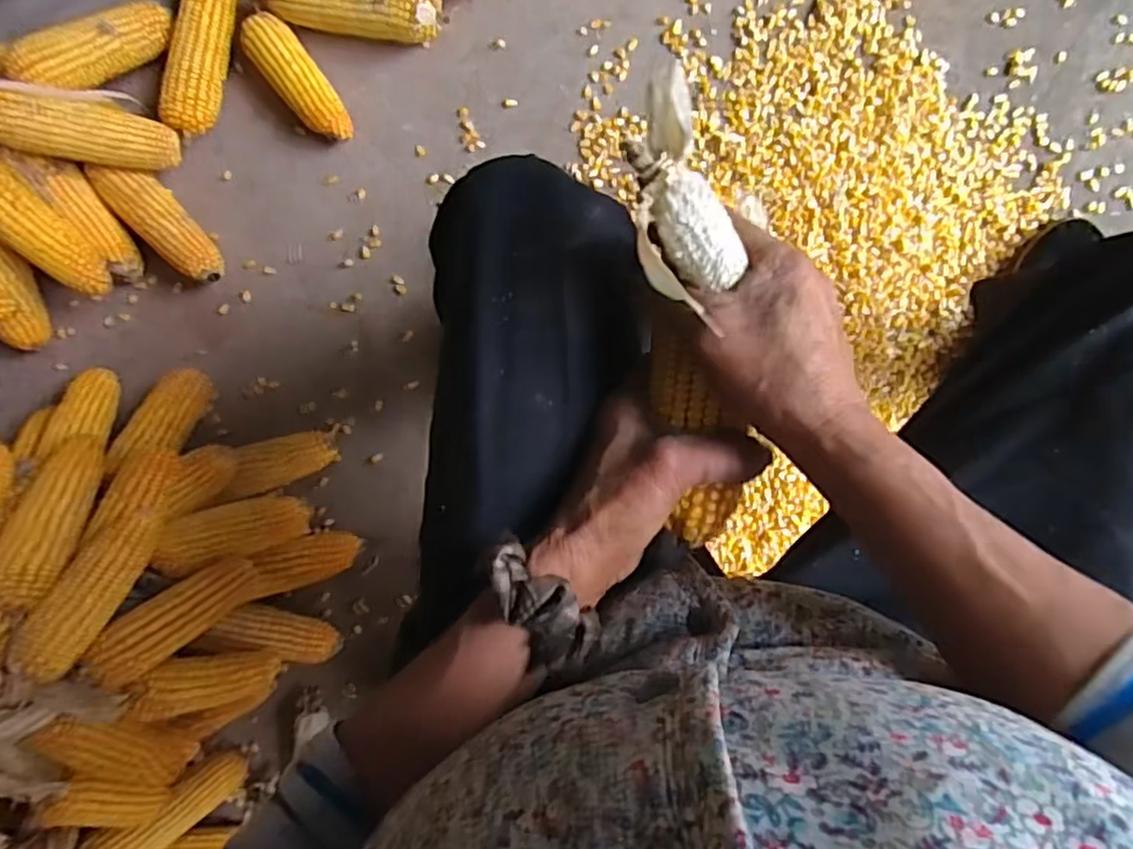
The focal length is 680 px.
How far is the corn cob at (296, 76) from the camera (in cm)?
75.8
